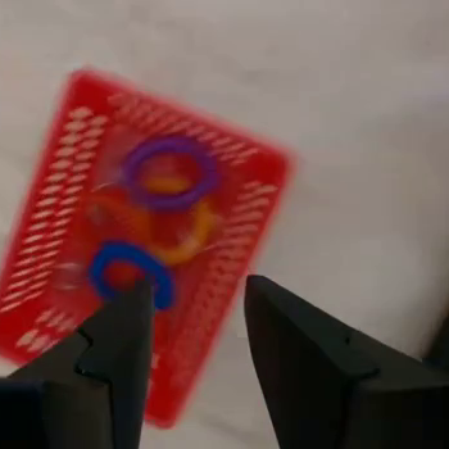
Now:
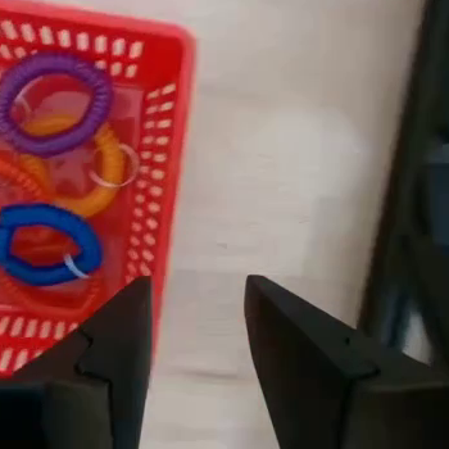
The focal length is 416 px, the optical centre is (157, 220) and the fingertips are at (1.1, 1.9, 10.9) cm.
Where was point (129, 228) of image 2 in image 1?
[202, 285]
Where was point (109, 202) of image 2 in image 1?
[192, 257]
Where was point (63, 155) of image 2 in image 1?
[165, 212]
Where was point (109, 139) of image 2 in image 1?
[205, 208]
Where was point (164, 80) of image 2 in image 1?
[264, 179]
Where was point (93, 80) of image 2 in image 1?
[207, 164]
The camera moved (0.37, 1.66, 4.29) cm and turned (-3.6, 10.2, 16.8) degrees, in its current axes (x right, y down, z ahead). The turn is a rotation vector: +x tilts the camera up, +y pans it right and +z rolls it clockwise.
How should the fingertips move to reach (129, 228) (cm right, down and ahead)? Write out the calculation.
Match in image 1: (202, 285)
Lens distortion: small
With the camera's turn undone = (202, 285) rotated by (3.6, -10.2, -16.8) degrees = (142, 254)
Disparity in y = 254 - 228 = 26 px
Pixels from centre = 254 - 220 = 34 px
Depth = (focal length × move down - pixels from centre × move ahead) / disparity = (416 × 1.66 - 34 × 4.29) / 26 = (690.56 - 145.86) / 26 = 544.7 / 26 = 21.0 cm
Right of the camera = (x - centre x) × depth / focal length = (129 - 157) × 21.0 / 416 = -1.4 cm
Down from the camera = (y - centre y) × depth / focal length = (228 - 220) × 21.0 / 416 = 0.4 cm
Offset = (right, down, depth) - fingertips = (-1.4, 0.4, 21.0) - (1.1, 1.9, 10.9) = (-2.5, -1.5, 10.1) cm
Would closing now pinch that exact spot? no
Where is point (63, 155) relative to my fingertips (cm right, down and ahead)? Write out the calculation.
Match in image 1: (165, 212)
Lens distortion: small
With the camera's turn undone = (165, 212) rotated by (3.6, -10.2, -16.8) degrees = (85, 195)
Disparity in y = 195 - 155 = 40 px
Pixels from centre = 195 - 220 = -25 px
Depth = (focal length × move down - pixels from centre × move ahead) / disparity = (416 × 1.66 - (-25) × 4.29) / 40 = (690.56 - (-107.25)) / 40 = 797.81 / 40 = 19.9 cm
Right of the camera = (x - centre x) × depth / focal length = (63 - 157) × 19.9 / 416 = -4.5 cm
Down from the camera = (y - centre y) × depth / focal length = (155 - 220) × 19.9 / 416 = -3.1 cm
Offset = (right, down, depth) - fingertips = (-4.5, -3.1, 19.9) - (1.1, 1.9, 10.9) = (-5.6, -5.0, 9.0) cm
Would closing now pinch that exact spot? no
